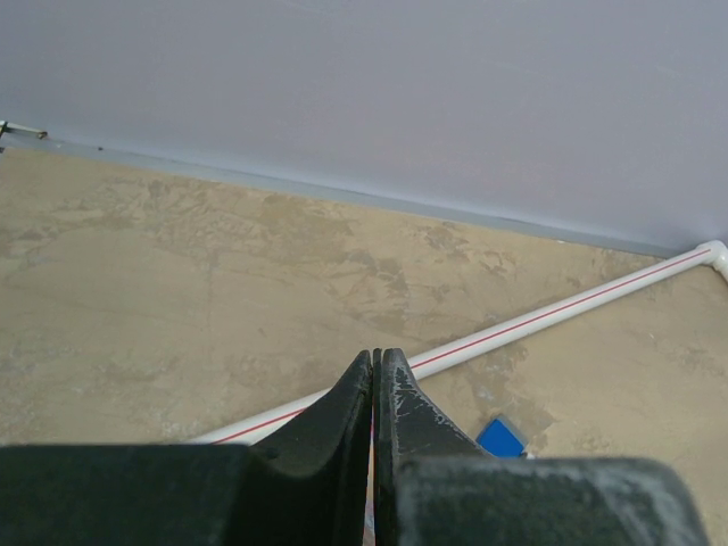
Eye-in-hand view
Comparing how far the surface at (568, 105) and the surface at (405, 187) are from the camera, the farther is the surface at (405, 187).
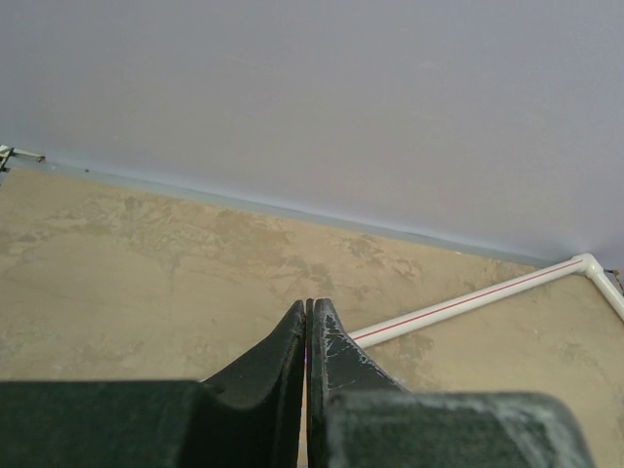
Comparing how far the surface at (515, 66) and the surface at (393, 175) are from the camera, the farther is the surface at (393, 175).
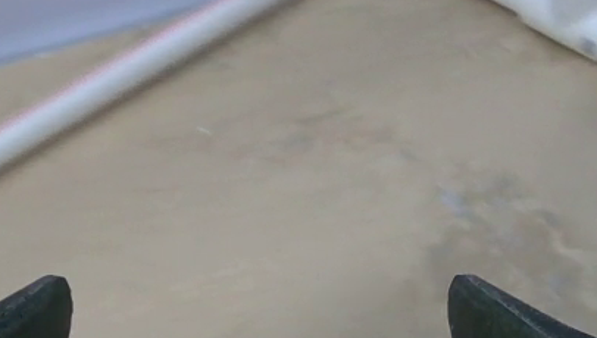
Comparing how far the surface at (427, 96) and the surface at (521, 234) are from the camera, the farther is the surface at (427, 96).
